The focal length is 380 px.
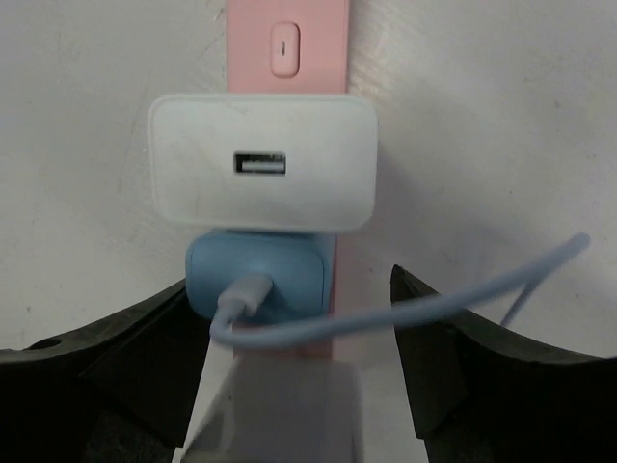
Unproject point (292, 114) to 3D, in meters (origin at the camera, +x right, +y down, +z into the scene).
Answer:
(-0.005, -0.025, 0.084)

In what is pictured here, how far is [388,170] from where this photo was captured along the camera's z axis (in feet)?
0.541

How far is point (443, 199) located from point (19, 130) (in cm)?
20.0

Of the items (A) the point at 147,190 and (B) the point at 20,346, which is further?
(B) the point at 20,346

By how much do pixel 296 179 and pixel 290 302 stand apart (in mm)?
38

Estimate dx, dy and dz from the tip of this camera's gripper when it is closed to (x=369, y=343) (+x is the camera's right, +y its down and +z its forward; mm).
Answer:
(31, 37, 36)

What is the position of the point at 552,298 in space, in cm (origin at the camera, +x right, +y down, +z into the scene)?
(10.8, 3.1, 17.1)

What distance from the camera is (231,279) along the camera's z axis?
0.351ft

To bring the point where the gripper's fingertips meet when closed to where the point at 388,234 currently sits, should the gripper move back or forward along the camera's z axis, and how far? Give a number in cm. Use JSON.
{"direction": "forward", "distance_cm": 2.2}

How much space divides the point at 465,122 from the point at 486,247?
55 mm

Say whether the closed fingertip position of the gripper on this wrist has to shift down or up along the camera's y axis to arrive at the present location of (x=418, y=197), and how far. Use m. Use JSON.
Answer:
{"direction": "up", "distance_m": 0.033}

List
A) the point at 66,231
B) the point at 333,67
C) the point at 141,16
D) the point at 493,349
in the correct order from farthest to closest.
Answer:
the point at 66,231 → the point at 141,16 → the point at 333,67 → the point at 493,349

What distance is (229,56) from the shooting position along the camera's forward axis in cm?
13.5

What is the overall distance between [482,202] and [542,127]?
3.8 cm

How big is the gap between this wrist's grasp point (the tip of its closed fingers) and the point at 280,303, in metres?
0.042

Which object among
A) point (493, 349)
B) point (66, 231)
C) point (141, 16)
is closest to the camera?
point (493, 349)

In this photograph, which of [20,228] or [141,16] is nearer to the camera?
[141,16]

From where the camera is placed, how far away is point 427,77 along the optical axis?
15.5 cm

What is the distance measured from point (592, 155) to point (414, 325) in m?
0.112

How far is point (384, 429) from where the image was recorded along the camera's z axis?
196 mm

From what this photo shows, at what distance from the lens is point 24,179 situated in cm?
18.4

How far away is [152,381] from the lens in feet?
0.304

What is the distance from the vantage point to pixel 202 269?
107 millimetres

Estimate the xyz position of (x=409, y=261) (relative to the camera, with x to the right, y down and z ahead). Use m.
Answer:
(0.043, 0.015, 0.174)

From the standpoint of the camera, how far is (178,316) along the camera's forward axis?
0.110m
